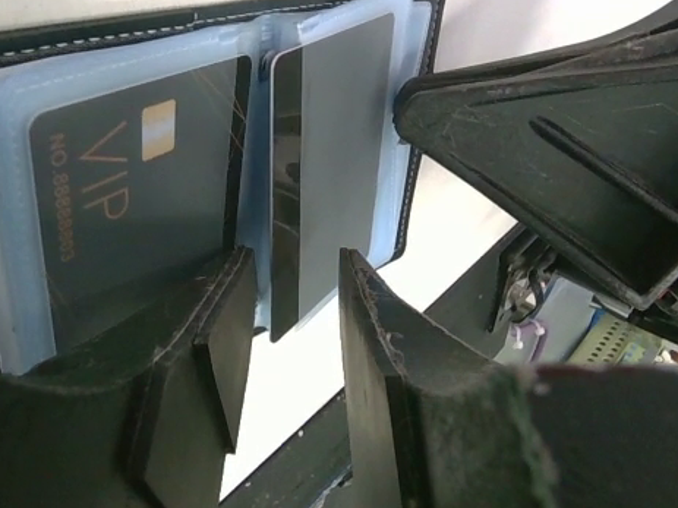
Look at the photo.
1. teleop check: sideways distance from claw to the wallet @ column 68, row 164? Tell me briefly.
38 millimeters left.
2. Relative to the hand, does the black card @ column 139, row 163 fall on the left or right? Answer in a sentence.
It's left for the black card @ column 139, row 163.
